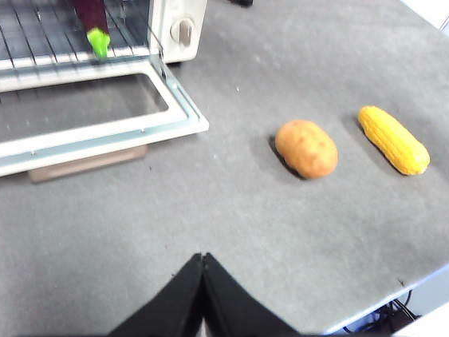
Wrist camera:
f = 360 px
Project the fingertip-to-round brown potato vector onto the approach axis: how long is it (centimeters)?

roughly 34.3 centimeters

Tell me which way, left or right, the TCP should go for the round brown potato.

right

